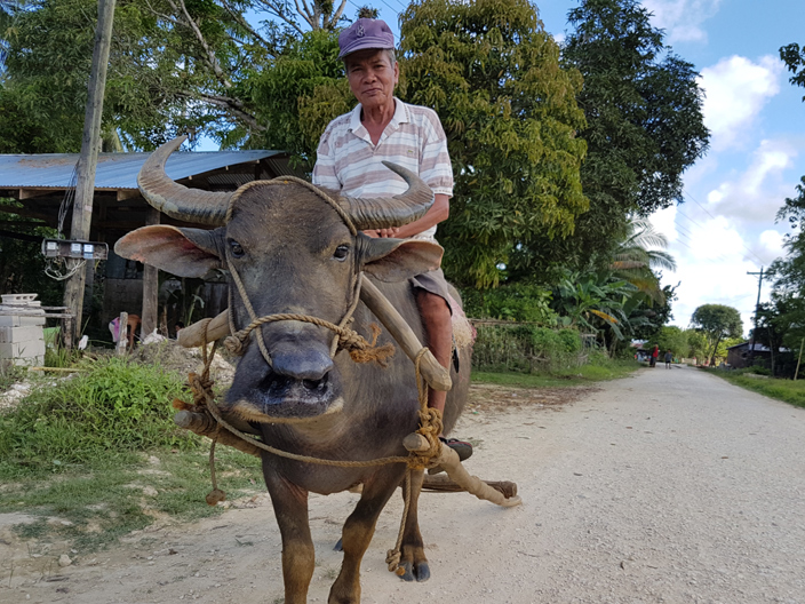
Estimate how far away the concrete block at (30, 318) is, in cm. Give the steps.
Endpoints: (19, 317), (45, 316)
Actual size ≈ 29.9 cm
Apparent size = sqrt((45 - 19)^2 + (317 - 316)^2) = 26 px
Focal length ≈ 600 px
Depth = focal length * actual size / apparent size = 600 * 29.9 / 26 = 690.0 cm
